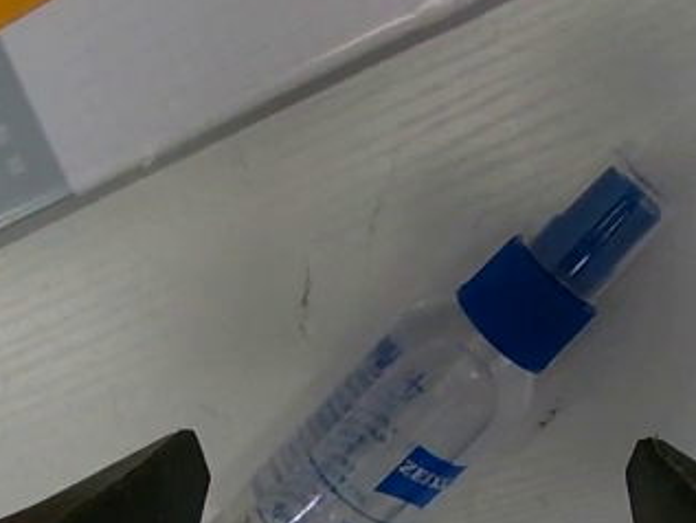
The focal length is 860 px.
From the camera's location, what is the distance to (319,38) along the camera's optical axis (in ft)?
0.57

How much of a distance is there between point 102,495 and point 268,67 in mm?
95

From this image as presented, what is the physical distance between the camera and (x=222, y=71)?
0.18 m

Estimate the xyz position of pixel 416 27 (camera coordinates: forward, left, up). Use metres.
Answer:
(0.171, -0.014, 0.044)

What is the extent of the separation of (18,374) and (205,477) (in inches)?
3.30

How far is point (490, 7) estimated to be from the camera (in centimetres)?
17.1

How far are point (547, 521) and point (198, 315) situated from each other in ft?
0.30

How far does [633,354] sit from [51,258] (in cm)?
13.5

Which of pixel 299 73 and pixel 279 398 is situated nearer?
pixel 299 73

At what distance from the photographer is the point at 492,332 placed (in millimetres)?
158

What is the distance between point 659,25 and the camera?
0.16 m

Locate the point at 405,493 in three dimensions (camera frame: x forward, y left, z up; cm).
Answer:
(16.5, -1.1, -4.6)

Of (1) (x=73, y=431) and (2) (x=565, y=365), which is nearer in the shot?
(2) (x=565, y=365)

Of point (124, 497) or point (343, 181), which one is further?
point (343, 181)

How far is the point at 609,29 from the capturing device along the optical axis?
0.17 metres

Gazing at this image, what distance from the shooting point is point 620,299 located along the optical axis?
0.17 meters

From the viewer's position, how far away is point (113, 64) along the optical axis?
18.4 cm

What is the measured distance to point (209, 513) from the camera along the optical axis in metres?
0.21

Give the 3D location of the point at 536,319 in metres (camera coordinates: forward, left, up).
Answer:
(0.156, -0.035, -0.011)

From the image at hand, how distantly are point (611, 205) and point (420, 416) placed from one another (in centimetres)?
5.3

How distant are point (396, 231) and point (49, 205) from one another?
0.07 metres

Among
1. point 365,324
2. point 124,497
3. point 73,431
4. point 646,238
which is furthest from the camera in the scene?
point 73,431

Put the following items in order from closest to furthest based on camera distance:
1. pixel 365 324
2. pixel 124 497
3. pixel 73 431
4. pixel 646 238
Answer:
pixel 124 497, pixel 646 238, pixel 365 324, pixel 73 431
